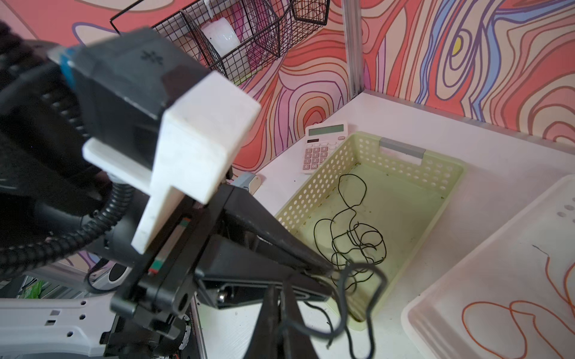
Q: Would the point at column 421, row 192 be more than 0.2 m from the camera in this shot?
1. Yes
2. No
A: 1. Yes
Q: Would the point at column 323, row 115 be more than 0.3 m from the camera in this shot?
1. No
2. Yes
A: 2. Yes
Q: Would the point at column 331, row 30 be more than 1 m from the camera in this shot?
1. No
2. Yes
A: 1. No
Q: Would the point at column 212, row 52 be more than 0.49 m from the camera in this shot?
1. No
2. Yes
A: 1. No
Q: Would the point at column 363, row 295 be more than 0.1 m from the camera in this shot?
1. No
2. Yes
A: 2. Yes
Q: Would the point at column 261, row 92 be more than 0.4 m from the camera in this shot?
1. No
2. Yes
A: 2. Yes
